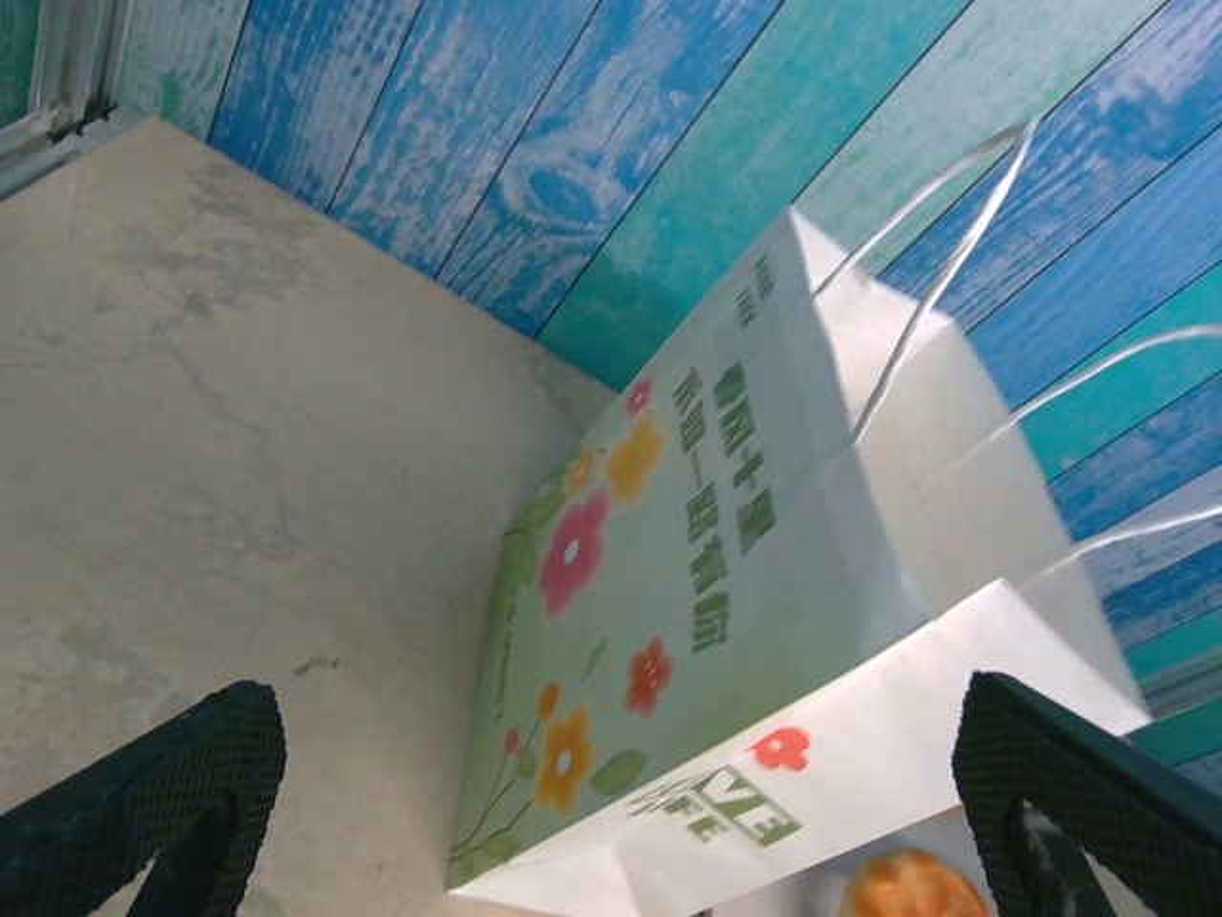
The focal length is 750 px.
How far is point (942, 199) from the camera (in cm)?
54.4
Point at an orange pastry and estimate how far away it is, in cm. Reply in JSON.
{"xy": [909, 883], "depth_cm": 39.9}
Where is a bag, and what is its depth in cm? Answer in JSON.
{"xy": [753, 600], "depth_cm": 23.4}
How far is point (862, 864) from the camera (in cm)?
41.1
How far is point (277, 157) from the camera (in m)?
0.554
